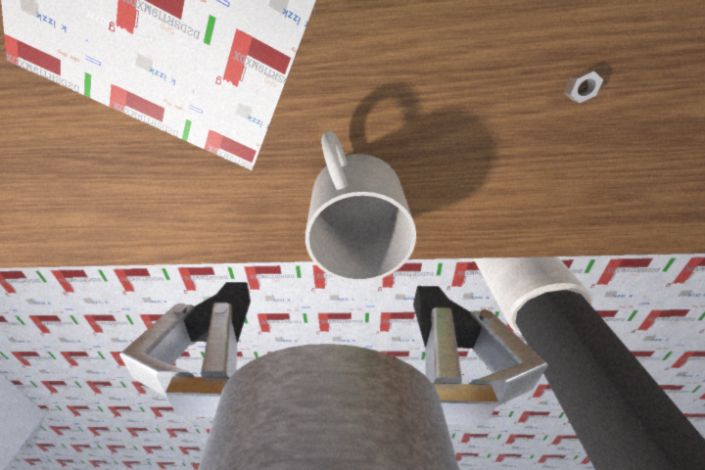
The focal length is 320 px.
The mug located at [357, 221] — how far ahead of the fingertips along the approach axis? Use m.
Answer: 0.184
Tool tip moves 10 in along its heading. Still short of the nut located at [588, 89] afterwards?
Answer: no
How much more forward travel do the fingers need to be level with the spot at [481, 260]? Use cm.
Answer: 26.2
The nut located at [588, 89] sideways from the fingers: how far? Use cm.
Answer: right: 19.8
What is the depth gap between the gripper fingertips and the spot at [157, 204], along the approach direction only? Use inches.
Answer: 7.5
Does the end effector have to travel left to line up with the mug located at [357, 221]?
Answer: no
